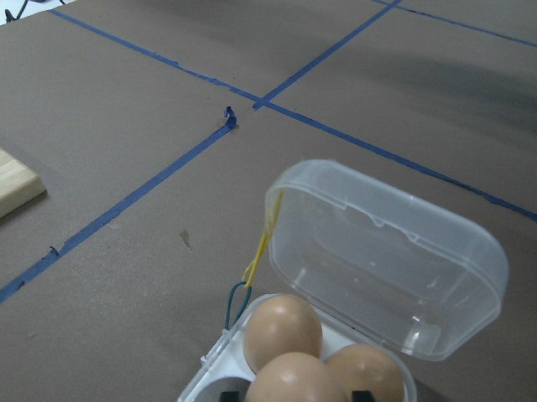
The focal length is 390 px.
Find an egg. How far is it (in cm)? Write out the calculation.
Pixel: (284, 326)
Opposite edges: (244, 339), (319, 320)
Span in pixels = √((319 − 244)² + (339 − 320)²) = 77 px
Actual span ≈ 4.0 cm
Depth = focal length × actual span ÷ span in pixels = 390 × 4.0 ÷ 77 = 20.3 cm
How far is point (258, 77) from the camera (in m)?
0.49
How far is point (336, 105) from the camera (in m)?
0.45
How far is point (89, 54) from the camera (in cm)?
50.6
